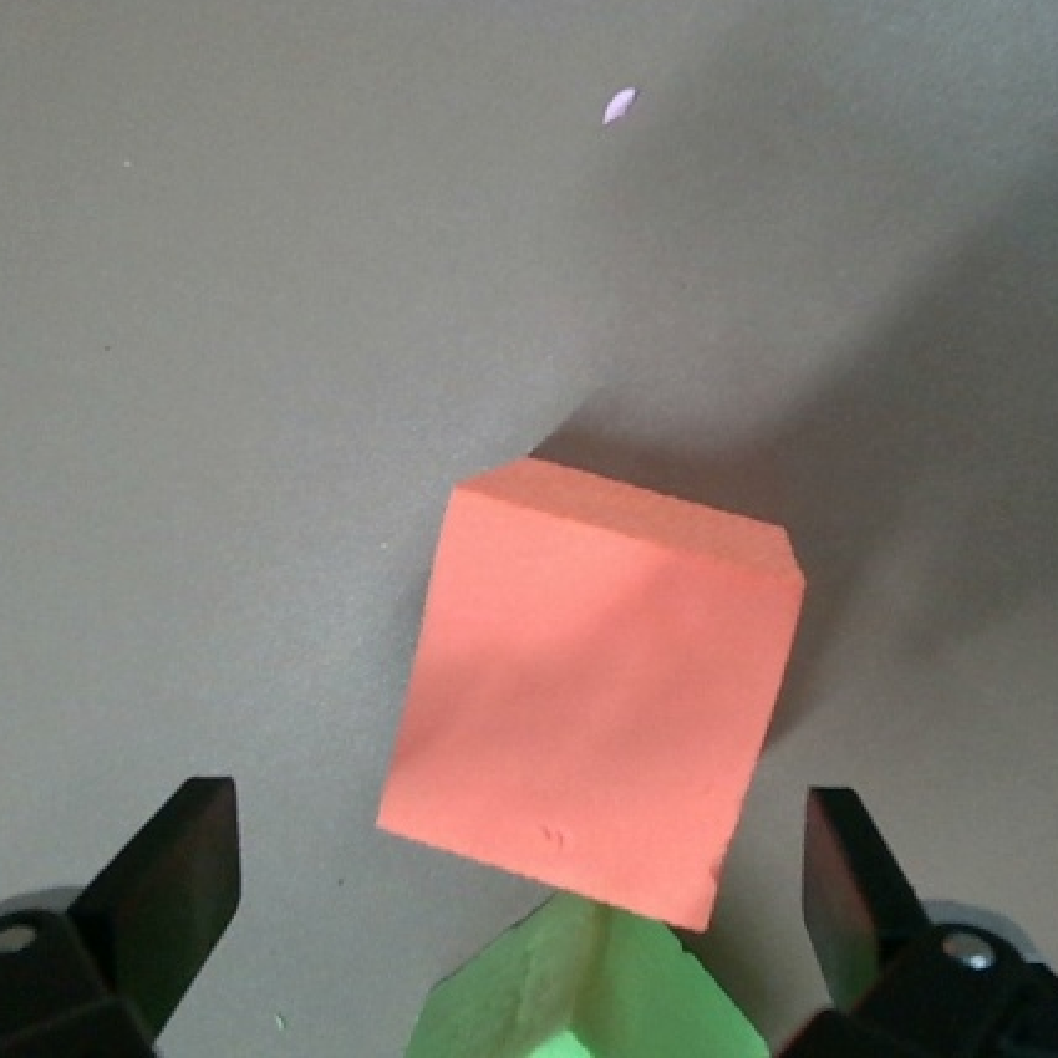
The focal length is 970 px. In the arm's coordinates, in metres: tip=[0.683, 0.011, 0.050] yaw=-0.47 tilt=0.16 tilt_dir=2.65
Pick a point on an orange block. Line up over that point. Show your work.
Orange block: at (611, 621)
Spot straight below the gripper: (522, 836)
Error right in the picture ≈ 0.017 m
Error up in the picture ≈ 0.038 m
Picture right, in the arm's axes = (cos(yaw), sin(yaw)) = (cos(-0.47), sin(-0.47)) = (0.892, -0.453)
Picture up, in the arm's axes = (-sin(yaw), cos(yaw)) = (0.453, 0.892)
Move = error right · picture right + error up · picture up = 0.017 · (0.892, -0.453) + 0.038 · (0.453, 0.892) = (0.032, 0.026) m
Goal = tip + move = (0.683, 0.011) + (0.032, 0.026) = (0.715, 0.037) m
Distance to move = √(0.032² + 0.026²) = 0.041 m
Lined up before moving (within 0.02 m)? 0.041 ≥ 0.02, so no
